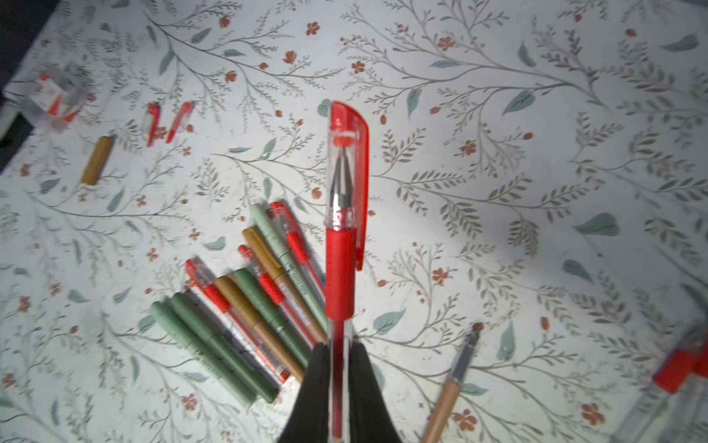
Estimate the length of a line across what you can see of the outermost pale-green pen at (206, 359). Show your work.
Actual size ≈ 13.6 cm
Edge pixels: (152, 304), (251, 404)
Apparent size = √((251 − 152)² + (404 − 304)²) = 141 px
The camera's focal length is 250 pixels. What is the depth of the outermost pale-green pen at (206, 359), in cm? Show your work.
Distance = focal length × actual size ÷ apparent size = 250 × 13.6 ÷ 141 = 24.1 cm
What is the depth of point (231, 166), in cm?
27.5
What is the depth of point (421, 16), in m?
0.261
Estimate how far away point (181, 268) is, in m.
0.266
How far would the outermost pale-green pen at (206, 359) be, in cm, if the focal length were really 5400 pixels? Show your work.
Distance = focal length × actual size ÷ apparent size = 5400 × 13.6 ÷ 141 = 520.9 cm
